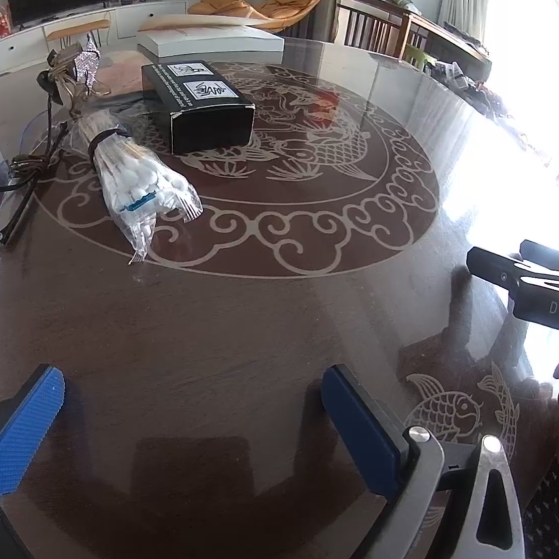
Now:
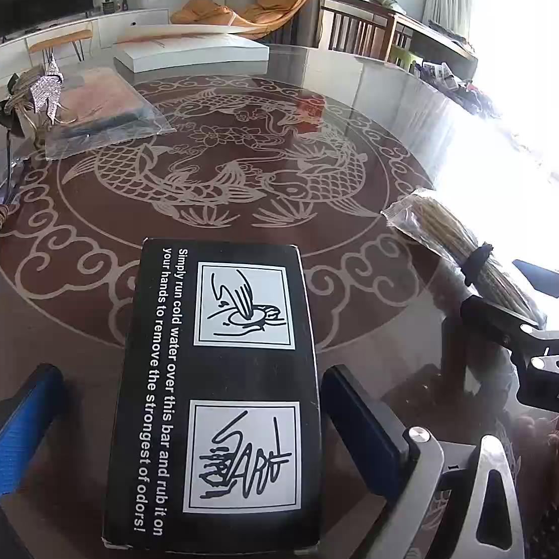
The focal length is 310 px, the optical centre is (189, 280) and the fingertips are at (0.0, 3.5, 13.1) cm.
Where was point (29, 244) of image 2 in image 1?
[70, 187]
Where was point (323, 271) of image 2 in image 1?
[327, 215]
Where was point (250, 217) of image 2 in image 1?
[265, 172]
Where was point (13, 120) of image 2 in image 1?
[54, 88]
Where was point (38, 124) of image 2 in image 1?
[75, 95]
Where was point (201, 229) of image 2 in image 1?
[222, 179]
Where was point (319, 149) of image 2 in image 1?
[326, 126]
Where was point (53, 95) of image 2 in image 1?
[91, 68]
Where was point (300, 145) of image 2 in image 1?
[309, 121]
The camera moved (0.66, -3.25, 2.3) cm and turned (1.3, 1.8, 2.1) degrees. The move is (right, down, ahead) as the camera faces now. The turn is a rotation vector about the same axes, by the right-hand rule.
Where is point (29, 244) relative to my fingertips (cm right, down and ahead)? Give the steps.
In image 1: (70, 187)
Lens distortion: too large to triangulate
Depth by eye ≈ 16.1 cm
Right of the camera ≈ -9.2 cm
Down from the camera ≈ -2.1 cm
From the fingertips = (right, down, depth) - fingertips = (-9.2, -2.1, 16.1) - (0.0, 3.5, 13.1) = (-9.2, -5.6, 3.0) cm
Between the fingers? no
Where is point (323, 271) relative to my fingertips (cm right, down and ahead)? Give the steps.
In image 1: (327, 215)
Lens distortion: too large to triangulate
Depth by eye ≈ 14.7 cm
Right of the camera ≈ 6.8 cm
Down from the camera ≈ -0.4 cm
From the fingertips = (right, down, depth) - fingertips = (6.8, -0.4, 14.7) - (0.0, 3.5, 13.1) = (6.8, -3.9, 1.6) cm
Between the fingers? no
